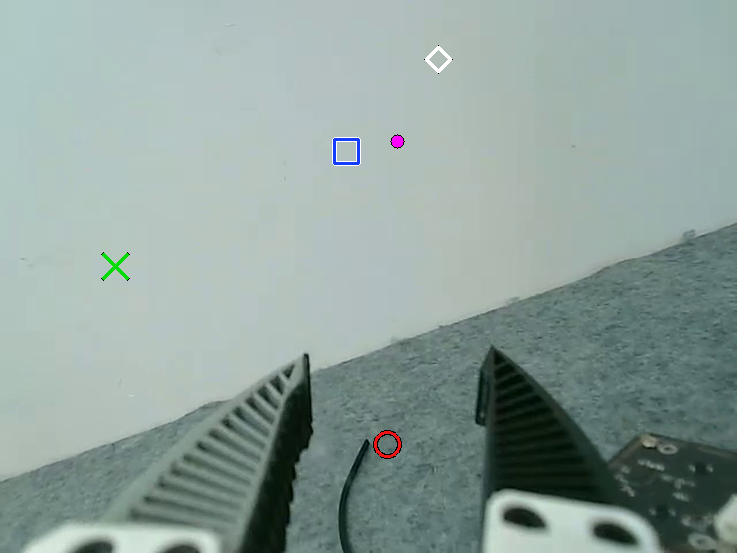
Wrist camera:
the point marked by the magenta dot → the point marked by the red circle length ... 25 centimeters
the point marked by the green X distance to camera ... 44 centimeters
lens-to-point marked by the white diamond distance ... 44 centimeters
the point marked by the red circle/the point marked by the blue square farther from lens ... The point marked by the blue square
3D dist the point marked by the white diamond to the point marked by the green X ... 32 centimeters
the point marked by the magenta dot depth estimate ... 45 centimeters
